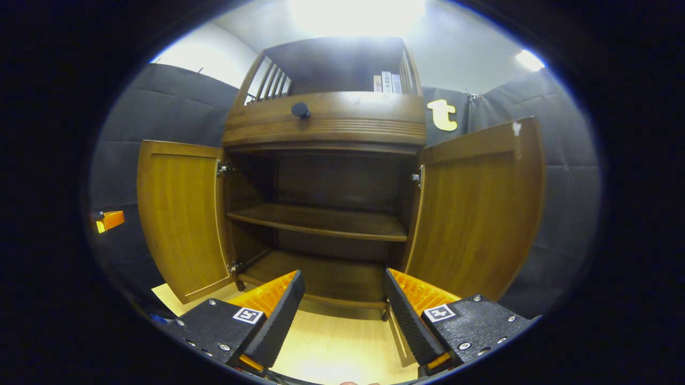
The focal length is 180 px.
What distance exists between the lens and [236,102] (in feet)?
1.241

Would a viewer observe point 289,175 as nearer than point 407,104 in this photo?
No

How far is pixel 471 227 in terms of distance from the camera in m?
0.167

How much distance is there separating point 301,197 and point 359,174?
0.263 metres

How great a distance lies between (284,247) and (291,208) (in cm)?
31.7

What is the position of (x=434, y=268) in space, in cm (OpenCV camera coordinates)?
(15.5, 13.9, 23.8)

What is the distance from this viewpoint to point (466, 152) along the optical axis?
18.0 centimetres

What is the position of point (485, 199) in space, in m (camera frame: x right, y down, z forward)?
(0.161, 0.004, 0.146)

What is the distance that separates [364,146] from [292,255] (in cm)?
61.1

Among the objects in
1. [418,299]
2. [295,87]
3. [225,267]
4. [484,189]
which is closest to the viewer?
[418,299]

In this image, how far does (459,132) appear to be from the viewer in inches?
35.62

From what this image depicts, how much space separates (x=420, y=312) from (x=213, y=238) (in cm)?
52.5

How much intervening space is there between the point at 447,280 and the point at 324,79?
2.984 feet

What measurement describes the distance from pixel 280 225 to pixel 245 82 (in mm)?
539

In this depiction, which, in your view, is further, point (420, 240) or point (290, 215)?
point (290, 215)

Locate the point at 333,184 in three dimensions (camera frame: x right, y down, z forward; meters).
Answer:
(-0.040, -0.054, 0.680)

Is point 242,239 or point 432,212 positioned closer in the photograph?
point 432,212

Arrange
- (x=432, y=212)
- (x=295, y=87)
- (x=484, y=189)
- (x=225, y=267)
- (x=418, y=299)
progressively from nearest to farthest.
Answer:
(x=418, y=299) < (x=484, y=189) < (x=432, y=212) < (x=225, y=267) < (x=295, y=87)

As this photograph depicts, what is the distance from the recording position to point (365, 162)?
2.159ft

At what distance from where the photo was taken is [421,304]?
0.254 ft

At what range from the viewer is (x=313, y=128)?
14.10 inches

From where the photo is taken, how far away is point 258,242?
0.602 metres

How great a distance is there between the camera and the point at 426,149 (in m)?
0.312
